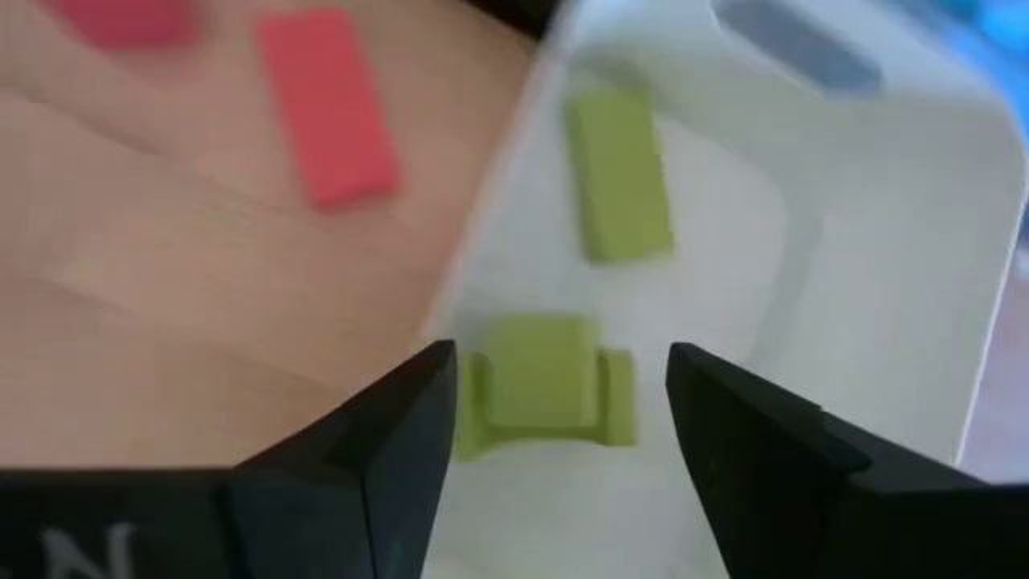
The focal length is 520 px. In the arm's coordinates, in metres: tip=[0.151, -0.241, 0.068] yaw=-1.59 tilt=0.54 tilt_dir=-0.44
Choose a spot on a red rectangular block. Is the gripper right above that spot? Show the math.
Red rectangular block: at (328, 105)
Spot straight below the gripper: (526, 372)
Offset right in the picture ≈ -0.058 m
Offset up in the picture ≈ 0.086 m
Picture right, in the arm's axes = (cos(yaw), sin(yaw)) = (cos(-1.59), sin(-1.59)) = (-0.019, -1.000)
Picture up, in the arm's axes = (-sin(yaw), cos(yaw)) = (1.000, -0.019)
Move = offset right × picture right + offset up × picture up = -0.058 × (-0.019, -1.000) + 0.086 × (1.000, -0.019) = (0.087, 0.056) m
Target = tip + move = (0.151, -0.241) + (0.087, 0.056) = (0.238, -0.185) m
Distance to move = √(0.087² + 0.056²) = 0.103 m
Lined up (within 0.02 m)? 0.103 ≥ 0.02, so no
